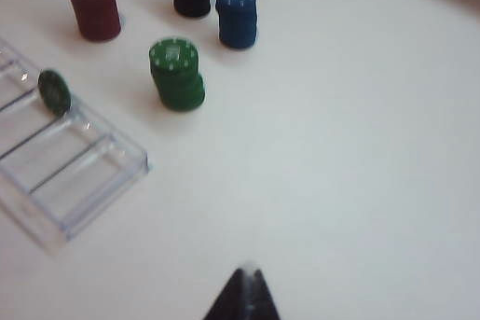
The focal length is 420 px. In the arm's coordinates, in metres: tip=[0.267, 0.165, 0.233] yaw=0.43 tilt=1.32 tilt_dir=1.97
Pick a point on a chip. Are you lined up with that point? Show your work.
Chip: pixel (54, 91)
Where the gripper would land if it went straight down: below the image
Gap right in the image: about -0.162 m
Gap up in the image: about 0.203 m
Image right, in the arm's axes = (cos(yaw), sin(yaw)) = (cos(0.43), sin(0.43)) = (0.909, 0.417)
Image up, in the arm's axes = (-sin(yaw), cos(yaw)) = (-0.417, 0.909)
Move = gap right * image right + gap up * image up = -0.162 * (0.909, 0.417) + 0.203 * (-0.417, 0.909) = (-0.232, 0.117) m
Target = tip + move = (0.267, 0.165) + (-0.232, 0.117) = (0.035, 0.282) m
Distance to move = sqrt((-0.232)^2 + 0.117^2) = 0.260 m
Lined up (within 0.02 m)? 0.260 >= 0.02, so no
